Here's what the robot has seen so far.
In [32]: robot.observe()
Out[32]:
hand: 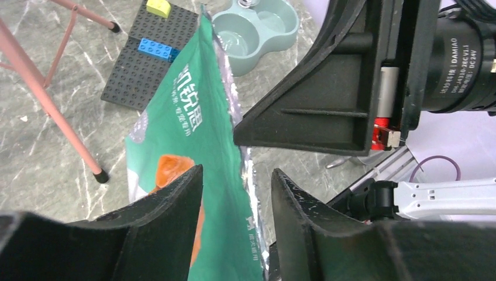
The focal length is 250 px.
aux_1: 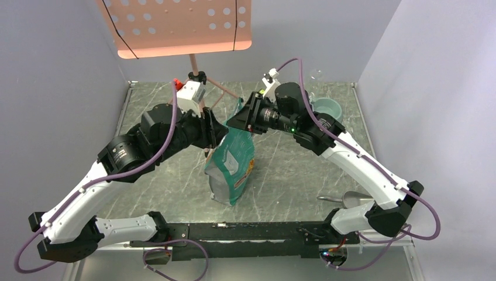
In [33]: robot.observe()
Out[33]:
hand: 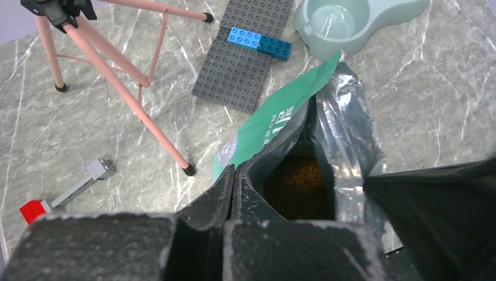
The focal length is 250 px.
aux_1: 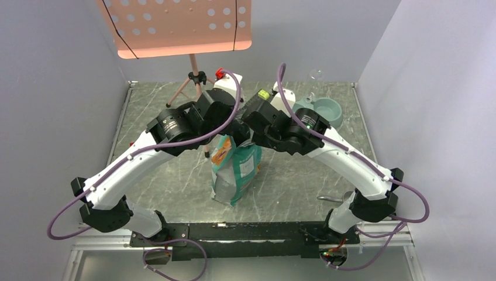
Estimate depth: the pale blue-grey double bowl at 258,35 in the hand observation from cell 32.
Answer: Maybe 625mm.
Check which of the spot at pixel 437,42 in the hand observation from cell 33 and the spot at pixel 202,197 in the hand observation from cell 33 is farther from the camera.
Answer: The spot at pixel 437,42 in the hand observation from cell 33, it's more distant.
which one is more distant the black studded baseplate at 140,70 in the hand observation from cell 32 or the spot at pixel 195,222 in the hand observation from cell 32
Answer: The black studded baseplate at 140,70 in the hand observation from cell 32, by depth.
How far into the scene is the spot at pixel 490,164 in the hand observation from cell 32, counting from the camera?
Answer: Estimated at 600mm.
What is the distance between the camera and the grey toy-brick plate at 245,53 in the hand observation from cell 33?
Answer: Maybe 514mm.
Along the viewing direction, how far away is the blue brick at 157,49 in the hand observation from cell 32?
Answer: 542mm.
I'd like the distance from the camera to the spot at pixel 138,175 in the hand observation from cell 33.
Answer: Maybe 504mm.
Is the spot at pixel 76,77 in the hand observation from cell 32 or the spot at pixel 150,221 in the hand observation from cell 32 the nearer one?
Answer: The spot at pixel 150,221 in the hand observation from cell 32 is closest.
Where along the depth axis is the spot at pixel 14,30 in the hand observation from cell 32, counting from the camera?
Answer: Roughly 485mm.
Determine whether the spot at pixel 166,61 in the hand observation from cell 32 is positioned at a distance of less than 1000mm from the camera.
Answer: yes
